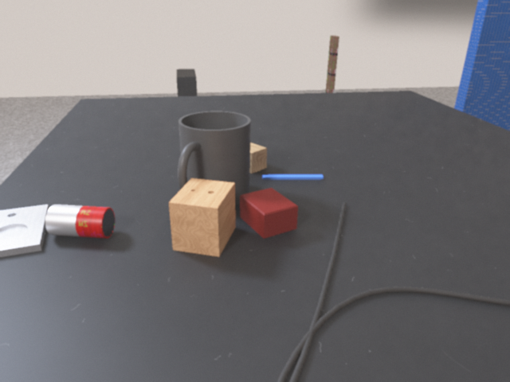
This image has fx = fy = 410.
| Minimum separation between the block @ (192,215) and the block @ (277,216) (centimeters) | 1.4 centimeters |
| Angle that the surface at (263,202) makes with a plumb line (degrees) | 90° |
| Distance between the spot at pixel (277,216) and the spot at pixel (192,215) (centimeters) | 9.4 centimeters |
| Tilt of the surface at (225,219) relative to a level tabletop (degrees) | 90° |
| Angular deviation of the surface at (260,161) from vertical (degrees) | 0° |
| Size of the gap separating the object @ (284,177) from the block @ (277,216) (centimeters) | 9.2 centimeters |
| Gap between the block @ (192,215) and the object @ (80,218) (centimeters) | 7.4 centimeters |
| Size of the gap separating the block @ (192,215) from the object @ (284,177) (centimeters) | 13.9 centimeters |
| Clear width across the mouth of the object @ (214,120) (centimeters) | 8.1 centimeters |
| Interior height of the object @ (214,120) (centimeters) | 9.5 centimeters |
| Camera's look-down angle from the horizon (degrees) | 25° |
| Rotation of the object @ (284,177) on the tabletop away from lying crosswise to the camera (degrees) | 2° |
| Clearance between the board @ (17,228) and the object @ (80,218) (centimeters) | 0.7 centimeters |
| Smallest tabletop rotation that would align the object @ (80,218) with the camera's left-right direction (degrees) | 6° |
